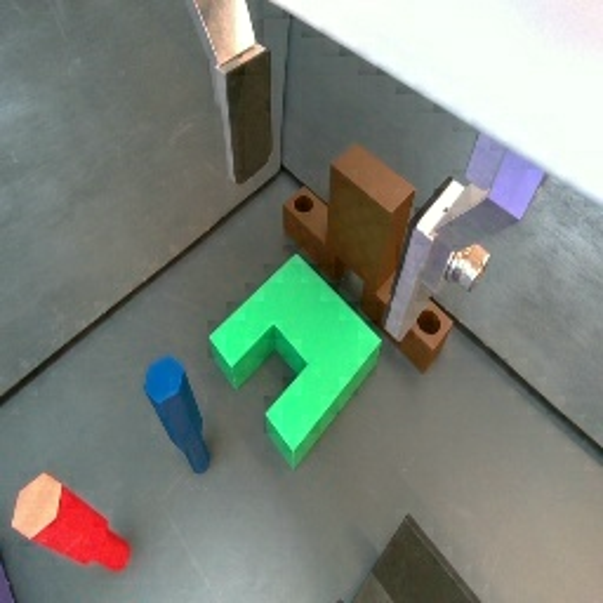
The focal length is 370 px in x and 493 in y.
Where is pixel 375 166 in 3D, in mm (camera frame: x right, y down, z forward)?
(63, -80, 285)

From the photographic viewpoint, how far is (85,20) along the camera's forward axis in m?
0.318

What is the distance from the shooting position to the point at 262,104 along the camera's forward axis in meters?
0.163

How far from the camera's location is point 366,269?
31.6cm

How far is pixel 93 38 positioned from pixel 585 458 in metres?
0.484

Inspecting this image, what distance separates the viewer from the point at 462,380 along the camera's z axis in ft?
1.034

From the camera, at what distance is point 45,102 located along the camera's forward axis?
12.06 inches

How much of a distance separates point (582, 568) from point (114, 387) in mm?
365

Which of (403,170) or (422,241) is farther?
(403,170)

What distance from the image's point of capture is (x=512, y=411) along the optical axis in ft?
0.992

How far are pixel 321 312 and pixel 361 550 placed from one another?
13.8 centimetres

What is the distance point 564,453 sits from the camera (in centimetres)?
28.6

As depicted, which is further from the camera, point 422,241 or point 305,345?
point 305,345

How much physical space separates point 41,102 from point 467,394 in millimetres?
401

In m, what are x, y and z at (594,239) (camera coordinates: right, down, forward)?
(0.234, -0.038, 0.284)

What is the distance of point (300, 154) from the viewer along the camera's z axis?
1.408 ft

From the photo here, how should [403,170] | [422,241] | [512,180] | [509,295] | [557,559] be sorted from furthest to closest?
[403,170] → [509,295] → [557,559] → [422,241] → [512,180]

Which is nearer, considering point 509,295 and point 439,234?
point 439,234

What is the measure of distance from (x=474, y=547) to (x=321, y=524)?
107 mm

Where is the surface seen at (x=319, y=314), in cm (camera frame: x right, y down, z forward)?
(2.1, 0.6, 31.1)

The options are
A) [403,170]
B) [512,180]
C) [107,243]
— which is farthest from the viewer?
[403,170]

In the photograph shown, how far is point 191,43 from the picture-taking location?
36.9cm

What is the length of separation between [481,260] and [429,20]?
6.4 cm
